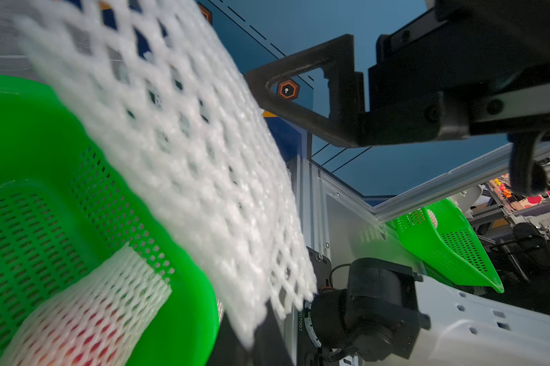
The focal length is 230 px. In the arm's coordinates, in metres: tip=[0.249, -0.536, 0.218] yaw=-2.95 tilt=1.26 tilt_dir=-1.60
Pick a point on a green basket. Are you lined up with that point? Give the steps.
Green basket: at (36, 211)
Going straight down, the gripper lands at: (144, 333)
Offset right in the image ≈ -0.121 m
Offset up in the image ≈ 0.085 m
Image right, in the arm's axes = (cos(yaw), sin(yaw)) = (cos(-2.95), sin(-2.95)) = (-0.982, -0.190)
Image up, in the arm's axes = (-sin(yaw), cos(yaw)) = (0.190, -0.982)
Move = offset right * image right + offset up * image up = -0.121 * (-0.982, -0.190) + 0.085 * (0.190, -0.982) = (0.135, -0.060) m
Goal = tip + move = (0.249, -0.536) + (0.135, -0.060) = (0.384, -0.596) m
Length of the move = sqrt(0.135^2 + (-0.060)^2) = 0.148 m
Lined up (within 0.02 m)? 0.148 >= 0.02, so no
